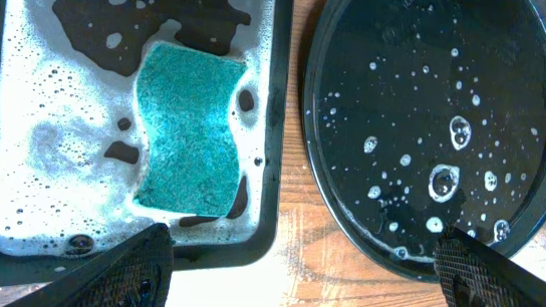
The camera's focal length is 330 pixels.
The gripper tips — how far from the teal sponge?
15.8 centimeters
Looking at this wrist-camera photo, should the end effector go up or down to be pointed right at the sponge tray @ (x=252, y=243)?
down
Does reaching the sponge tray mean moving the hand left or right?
left
